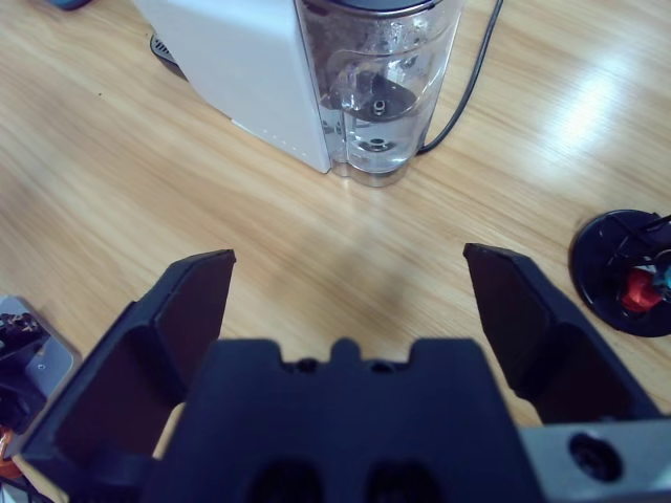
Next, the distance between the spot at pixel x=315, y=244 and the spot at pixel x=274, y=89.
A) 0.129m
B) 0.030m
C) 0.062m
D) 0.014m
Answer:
A
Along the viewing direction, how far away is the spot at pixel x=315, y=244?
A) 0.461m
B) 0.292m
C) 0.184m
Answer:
B
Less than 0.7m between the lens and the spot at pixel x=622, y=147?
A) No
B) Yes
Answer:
B
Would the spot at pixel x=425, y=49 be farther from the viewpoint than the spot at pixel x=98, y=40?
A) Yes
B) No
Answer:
B
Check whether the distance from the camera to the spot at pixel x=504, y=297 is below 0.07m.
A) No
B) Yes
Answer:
A
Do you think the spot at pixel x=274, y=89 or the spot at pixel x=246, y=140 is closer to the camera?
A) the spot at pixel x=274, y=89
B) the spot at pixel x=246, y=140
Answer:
A
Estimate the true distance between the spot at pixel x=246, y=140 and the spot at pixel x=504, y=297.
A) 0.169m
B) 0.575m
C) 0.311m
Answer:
C
